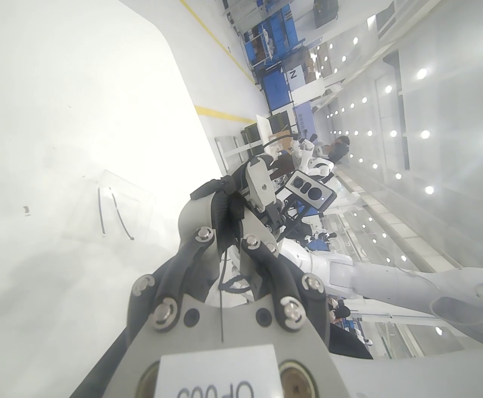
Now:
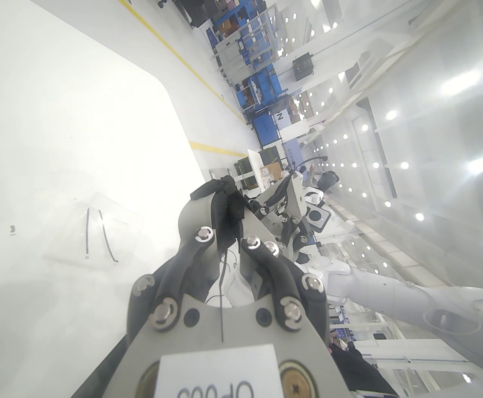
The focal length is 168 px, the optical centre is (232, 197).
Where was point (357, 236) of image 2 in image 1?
[360, 208]
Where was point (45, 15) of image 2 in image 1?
out of view
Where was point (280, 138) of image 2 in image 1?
[291, 101]
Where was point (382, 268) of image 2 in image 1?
[381, 239]
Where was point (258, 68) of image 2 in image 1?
[271, 11]
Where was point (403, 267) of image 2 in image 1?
[402, 238]
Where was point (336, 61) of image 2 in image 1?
[367, 0]
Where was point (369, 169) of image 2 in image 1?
[385, 138]
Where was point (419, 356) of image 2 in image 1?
[401, 313]
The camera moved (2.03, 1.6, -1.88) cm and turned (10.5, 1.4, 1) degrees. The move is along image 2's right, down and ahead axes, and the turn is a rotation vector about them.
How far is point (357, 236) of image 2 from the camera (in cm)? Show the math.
Match in image 1: (360, 208)
Lens distortion: small
Without the rotation = (360, 208) rotated by (-10.5, -1.4, -1) degrees = (358, 237)
Shift in x = 358 - 357 = 1 px, too small to triangulate
Depth by eye ≈ 566.0 cm
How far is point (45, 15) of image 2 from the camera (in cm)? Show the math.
Match in image 1: out of view, so can't triangulate
Depth by eye ≈ 31.6 cm
